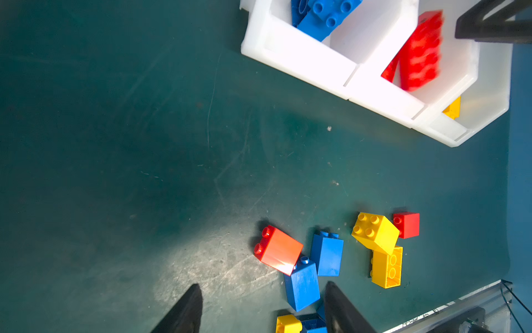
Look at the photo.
The vertical direction in the picture that takes the blue brick seen at (327, 13) to the blue lego seen at (327, 246) is down.
To line the blue lego seen at (327, 246) up with the gripper, the robot's other arm would have to move it in this image to the left.
Compared with the jaws, the blue brick seen at (327, 13) is further to the right in the image.
